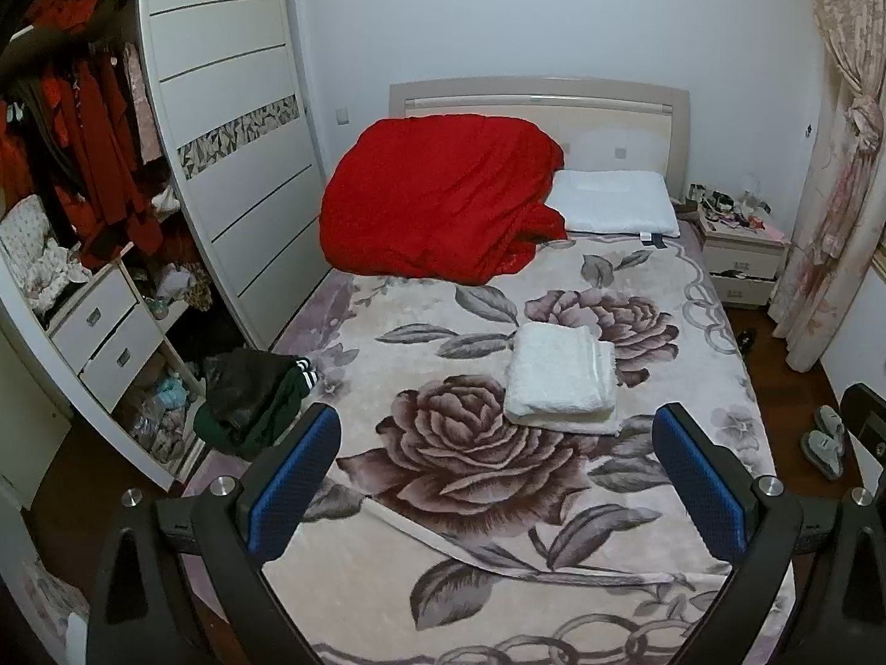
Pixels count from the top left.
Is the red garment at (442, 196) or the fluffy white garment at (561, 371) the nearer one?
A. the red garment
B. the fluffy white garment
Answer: B
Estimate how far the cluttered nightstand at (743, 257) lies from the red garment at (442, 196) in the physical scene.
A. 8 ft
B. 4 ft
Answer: B
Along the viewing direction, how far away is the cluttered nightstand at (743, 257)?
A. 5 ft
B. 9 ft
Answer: A
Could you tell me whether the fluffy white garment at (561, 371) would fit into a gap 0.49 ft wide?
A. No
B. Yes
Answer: A
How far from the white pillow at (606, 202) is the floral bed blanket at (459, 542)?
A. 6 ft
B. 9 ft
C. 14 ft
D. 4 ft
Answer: D
